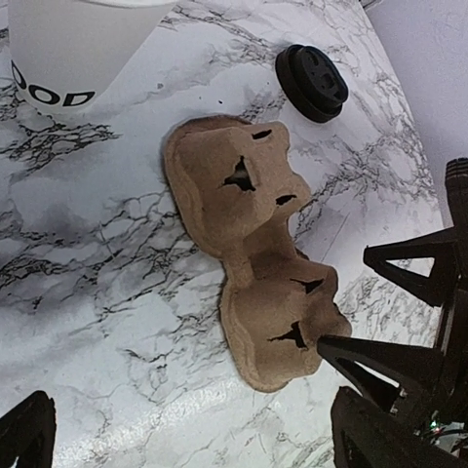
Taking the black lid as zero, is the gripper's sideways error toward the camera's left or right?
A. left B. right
A.
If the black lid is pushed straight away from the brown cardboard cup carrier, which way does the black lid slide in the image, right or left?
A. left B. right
B.
